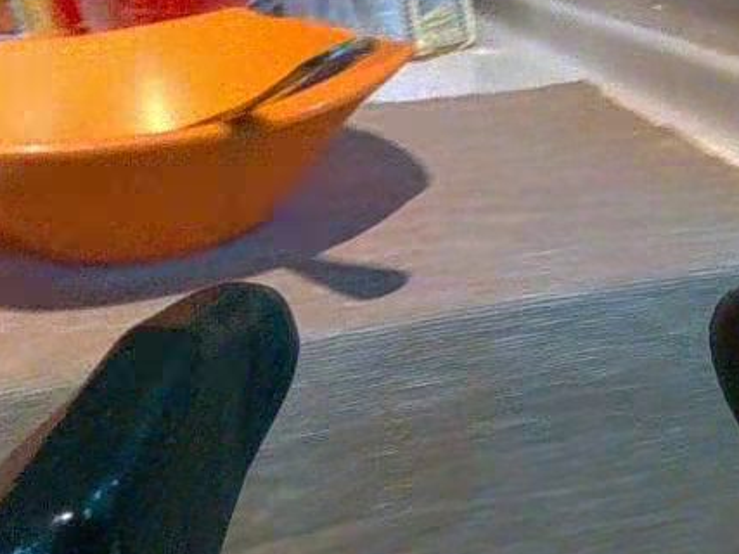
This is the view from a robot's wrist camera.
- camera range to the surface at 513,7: 55.2 centimetres
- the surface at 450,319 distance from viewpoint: 20.2 centimetres
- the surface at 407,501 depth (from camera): 23.7 centimetres
